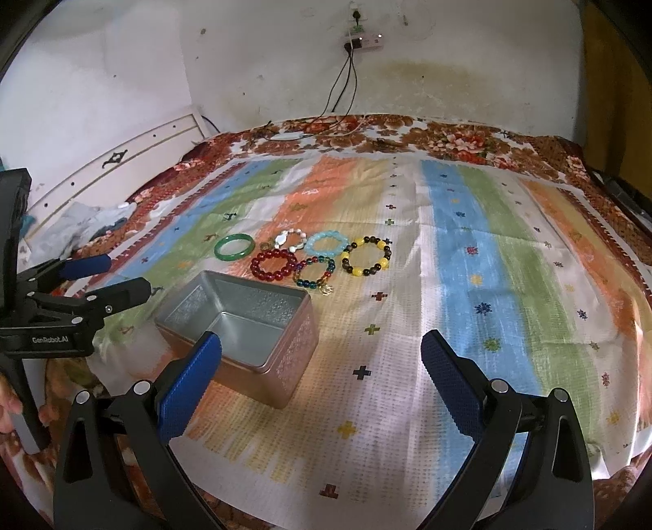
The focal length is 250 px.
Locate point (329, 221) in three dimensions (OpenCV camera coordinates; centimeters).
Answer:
(0.7, -8.2, 44.9)

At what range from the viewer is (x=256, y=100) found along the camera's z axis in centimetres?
103.2

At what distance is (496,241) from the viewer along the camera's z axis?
14.04 inches

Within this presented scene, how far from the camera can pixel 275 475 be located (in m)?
0.143

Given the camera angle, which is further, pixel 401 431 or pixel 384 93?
pixel 384 93

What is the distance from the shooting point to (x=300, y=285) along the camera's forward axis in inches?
13.07

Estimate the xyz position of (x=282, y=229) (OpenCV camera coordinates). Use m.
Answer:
(-0.078, -0.068, 0.451)

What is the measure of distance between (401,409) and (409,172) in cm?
58.4

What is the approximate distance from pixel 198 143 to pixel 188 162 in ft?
0.832

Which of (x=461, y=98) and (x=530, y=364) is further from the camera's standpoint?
(x=461, y=98)

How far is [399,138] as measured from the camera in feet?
2.723

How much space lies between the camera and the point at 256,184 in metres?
0.644

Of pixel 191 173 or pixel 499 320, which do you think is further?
pixel 191 173

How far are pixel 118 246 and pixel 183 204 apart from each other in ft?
0.739

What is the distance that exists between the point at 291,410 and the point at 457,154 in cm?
86.2

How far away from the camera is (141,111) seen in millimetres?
774

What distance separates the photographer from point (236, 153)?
0.954m

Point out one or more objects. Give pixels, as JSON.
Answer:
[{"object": "red bead bracelet", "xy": [274, 264]}, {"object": "green bangle", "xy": [234, 246]}]
